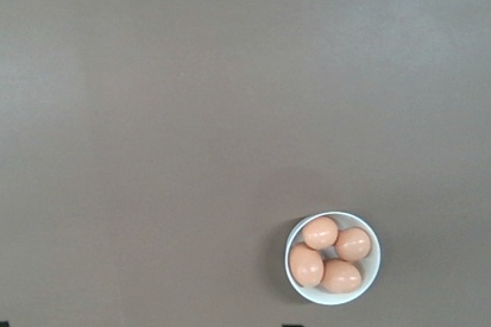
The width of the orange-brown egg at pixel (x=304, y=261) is 4.0 centimetres.
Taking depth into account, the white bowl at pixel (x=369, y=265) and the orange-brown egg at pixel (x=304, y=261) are 8.3 centimetres apart.
